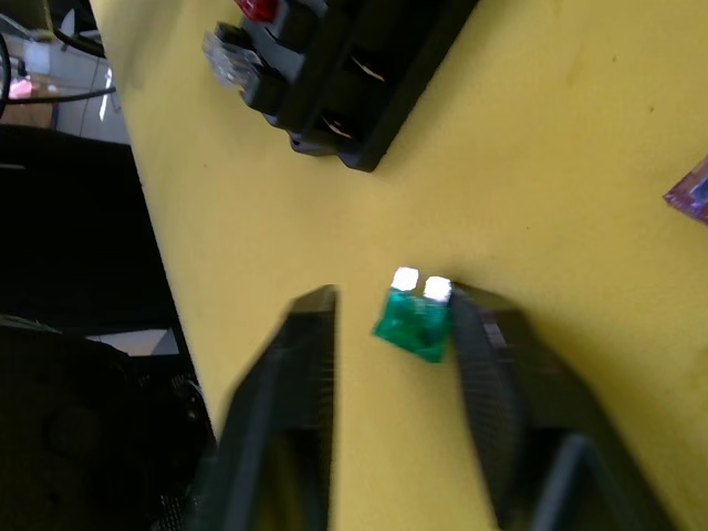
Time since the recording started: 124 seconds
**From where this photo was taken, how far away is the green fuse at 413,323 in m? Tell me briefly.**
About 0.098m from the camera.

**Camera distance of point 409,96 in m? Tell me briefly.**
Close to 0.106m.

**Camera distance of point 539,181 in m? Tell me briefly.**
0.088m, roughly.

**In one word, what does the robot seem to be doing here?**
Grasping

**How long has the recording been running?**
The recording has been running for 124 seconds.

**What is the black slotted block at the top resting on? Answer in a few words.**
On the yellow surface

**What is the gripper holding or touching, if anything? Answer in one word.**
Fuse

